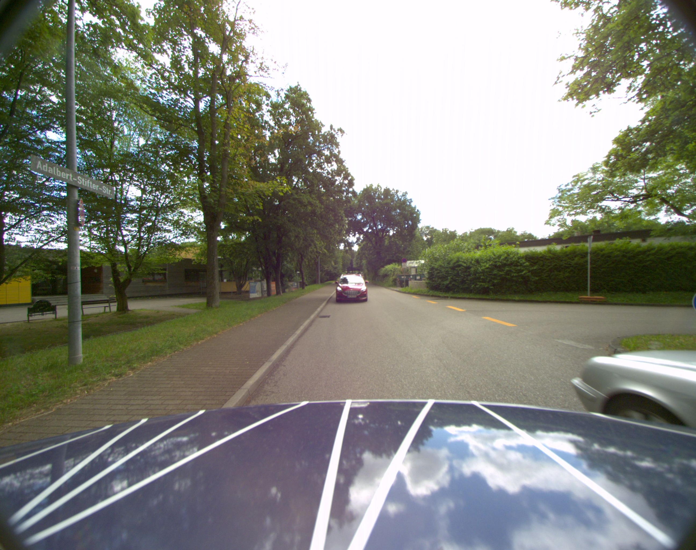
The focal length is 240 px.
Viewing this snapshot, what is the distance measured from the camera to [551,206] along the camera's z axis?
2003cm

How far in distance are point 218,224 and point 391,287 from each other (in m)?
21.5

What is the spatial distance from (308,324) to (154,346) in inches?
156

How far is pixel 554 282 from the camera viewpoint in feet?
41.6

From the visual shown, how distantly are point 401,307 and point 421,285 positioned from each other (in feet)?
25.8

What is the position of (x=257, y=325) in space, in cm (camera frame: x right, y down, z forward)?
(-291, 151, 774)

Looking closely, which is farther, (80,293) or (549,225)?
(80,293)

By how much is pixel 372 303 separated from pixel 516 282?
7.87 m

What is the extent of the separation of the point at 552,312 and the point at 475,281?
16.8 ft

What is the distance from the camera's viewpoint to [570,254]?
12397 mm

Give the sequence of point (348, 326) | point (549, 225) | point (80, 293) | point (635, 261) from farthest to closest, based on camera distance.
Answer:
point (80, 293)
point (549, 225)
point (635, 261)
point (348, 326)

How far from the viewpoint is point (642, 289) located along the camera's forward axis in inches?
444

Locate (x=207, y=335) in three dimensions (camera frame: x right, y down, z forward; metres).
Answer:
(-3.48, 1.41, 5.99)

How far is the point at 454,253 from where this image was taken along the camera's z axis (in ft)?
55.8

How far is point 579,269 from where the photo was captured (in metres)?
12.1

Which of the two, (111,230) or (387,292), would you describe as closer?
(111,230)

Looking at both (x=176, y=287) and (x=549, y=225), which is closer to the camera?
(x=549, y=225)

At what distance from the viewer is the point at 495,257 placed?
14124 mm

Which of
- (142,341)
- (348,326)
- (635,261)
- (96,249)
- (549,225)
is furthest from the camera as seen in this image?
(549,225)

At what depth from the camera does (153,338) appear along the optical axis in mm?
5762

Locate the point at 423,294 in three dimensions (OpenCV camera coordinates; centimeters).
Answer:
(539, 118, 1765)

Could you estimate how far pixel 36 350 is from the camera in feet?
26.7

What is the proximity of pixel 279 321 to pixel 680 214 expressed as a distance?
25.3 meters
